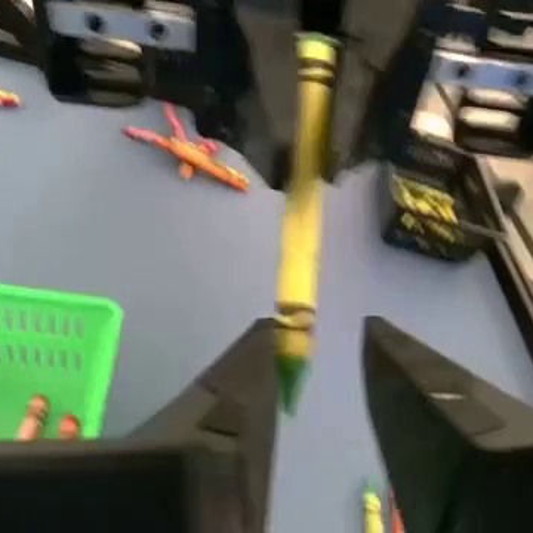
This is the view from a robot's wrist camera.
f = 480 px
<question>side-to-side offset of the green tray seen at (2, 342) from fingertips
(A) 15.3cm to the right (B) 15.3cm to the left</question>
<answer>B</answer>
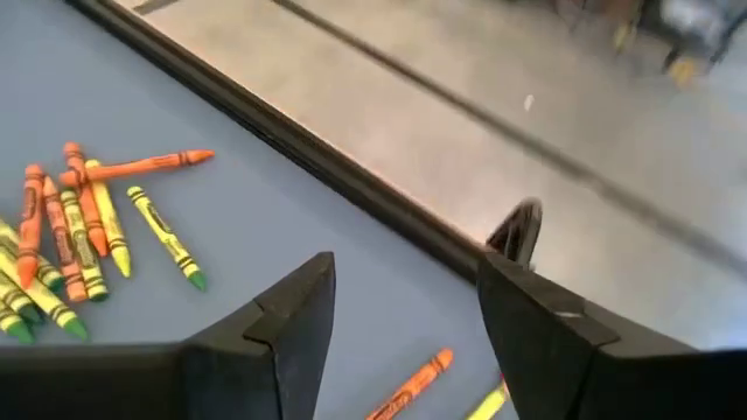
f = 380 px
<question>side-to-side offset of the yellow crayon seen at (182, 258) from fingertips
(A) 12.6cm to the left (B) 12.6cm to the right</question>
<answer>A</answer>
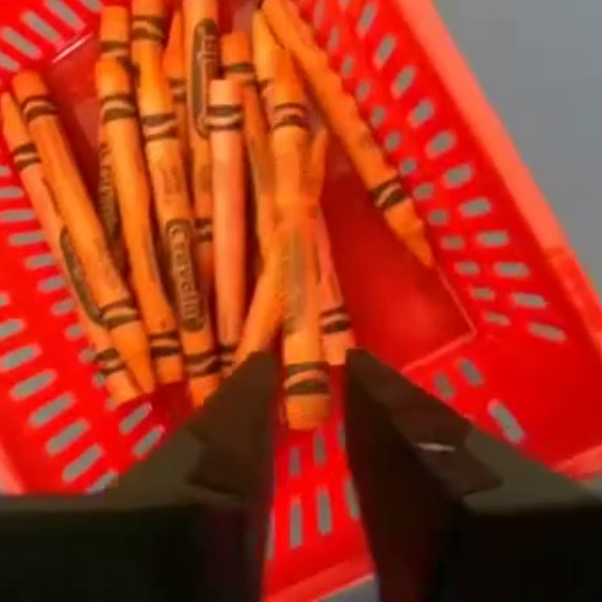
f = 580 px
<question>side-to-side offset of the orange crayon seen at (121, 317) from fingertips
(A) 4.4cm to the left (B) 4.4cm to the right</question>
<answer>A</answer>
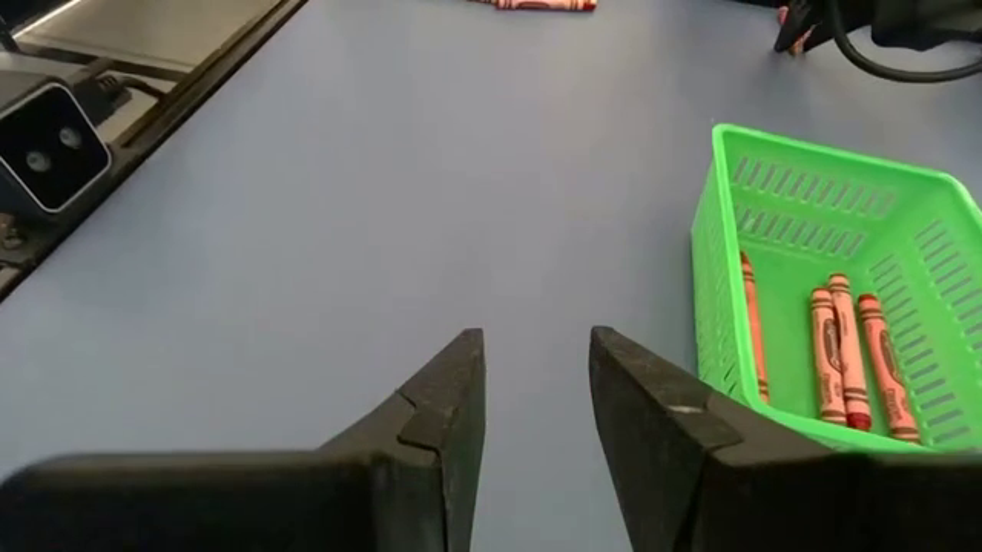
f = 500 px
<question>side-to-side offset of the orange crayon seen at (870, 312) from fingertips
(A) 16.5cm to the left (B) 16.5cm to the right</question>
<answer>B</answer>
